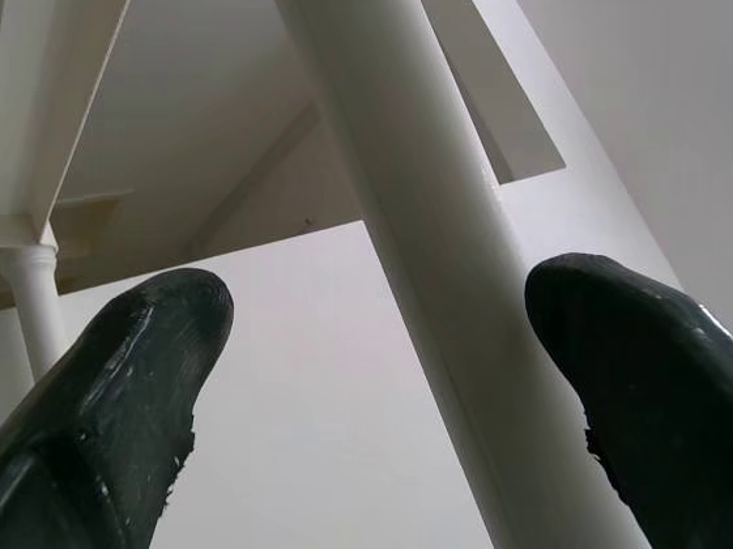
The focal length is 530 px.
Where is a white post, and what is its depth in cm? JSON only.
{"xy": [393, 107], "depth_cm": 9.6}
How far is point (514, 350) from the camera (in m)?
0.092
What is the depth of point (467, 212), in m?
0.096
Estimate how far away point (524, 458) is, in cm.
9.0
